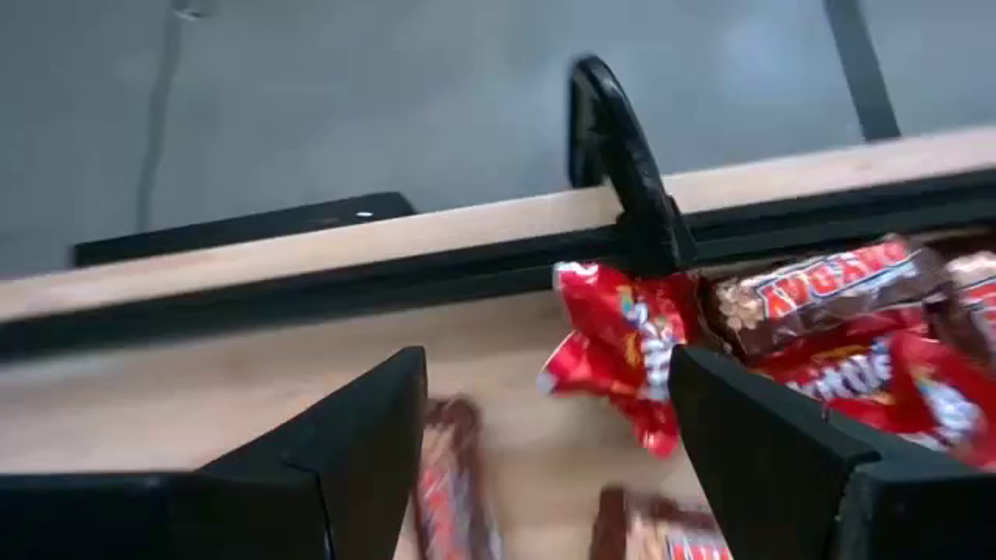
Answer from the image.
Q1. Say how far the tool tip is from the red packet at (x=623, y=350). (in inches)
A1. 3.3 inches

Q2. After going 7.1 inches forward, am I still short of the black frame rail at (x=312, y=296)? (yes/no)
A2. No

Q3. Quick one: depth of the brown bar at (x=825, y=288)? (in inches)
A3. 7.4 inches

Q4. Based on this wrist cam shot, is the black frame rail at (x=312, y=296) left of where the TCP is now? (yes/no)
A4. Yes

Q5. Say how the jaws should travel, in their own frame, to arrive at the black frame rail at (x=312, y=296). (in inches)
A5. Left by 3.9 inches / down by 1.2 inches / forward by 4.4 inches

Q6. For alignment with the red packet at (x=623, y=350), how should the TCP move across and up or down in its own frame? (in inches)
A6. Right by 1.3 inches / down by 1.4 inches

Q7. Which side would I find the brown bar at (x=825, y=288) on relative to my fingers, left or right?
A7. Right

